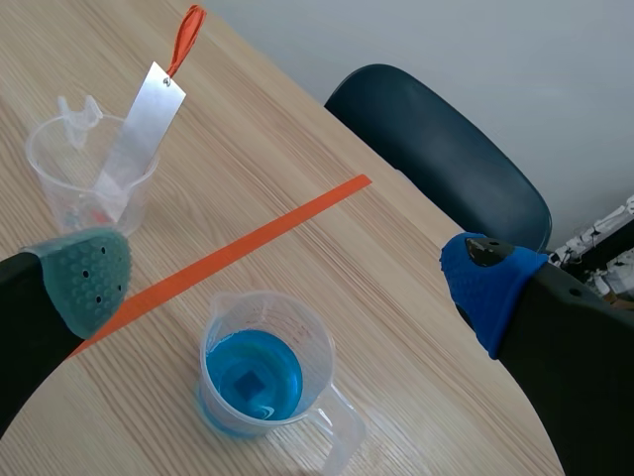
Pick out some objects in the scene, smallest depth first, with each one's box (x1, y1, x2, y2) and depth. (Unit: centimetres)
- clear plastic measuring cup: [197, 292, 366, 476], 30.3 cm
- clear plastic measuring cup: [26, 96, 158, 236], 33.5 cm
- orange tape strip: [71, 175, 371, 356], 34.7 cm
- dark blue chair: [325, 64, 552, 251], 62.7 cm

